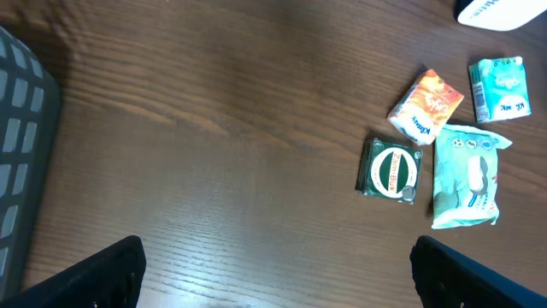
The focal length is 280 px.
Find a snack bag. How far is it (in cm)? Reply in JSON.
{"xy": [466, 145], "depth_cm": 31.6}
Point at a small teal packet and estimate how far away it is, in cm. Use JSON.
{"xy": [498, 74], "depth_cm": 32.9}
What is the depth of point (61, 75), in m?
0.294
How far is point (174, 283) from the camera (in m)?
0.298
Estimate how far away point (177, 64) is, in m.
0.310
